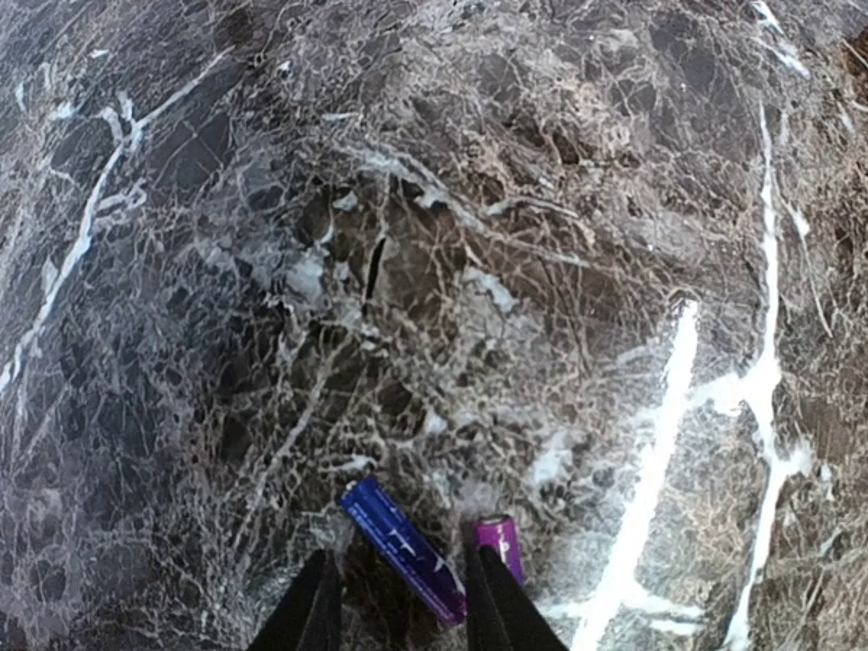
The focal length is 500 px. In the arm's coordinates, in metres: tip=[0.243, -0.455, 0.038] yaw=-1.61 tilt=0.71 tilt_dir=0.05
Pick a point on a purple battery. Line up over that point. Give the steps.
Purple battery: at (370, 506)
Where the gripper would land: (407, 556)
Error right in the picture ≈ -0.009 m
Error up in the picture ≈ 0.013 m
Picture right, in the arm's axes = (cos(yaw), sin(yaw)) = (cos(-1.61), sin(-1.61)) = (-0.039, -0.999)
Picture up, in the arm's axes = (-sin(yaw), cos(yaw)) = (0.999, -0.039)
Move = error right * picture right + error up * picture up = -0.009 * (-0.039, -0.999) + 0.013 * (0.999, -0.039) = (0.013, 0.008) m
Target = tip + move = (0.243, -0.455) + (0.013, 0.008) = (0.256, -0.447) m
Length of the move = sqrt(0.013^2 + 0.008^2) = 0.015 m
Lined up to begin with (within 0.02 m)? 0.015 < 0.02, so yes
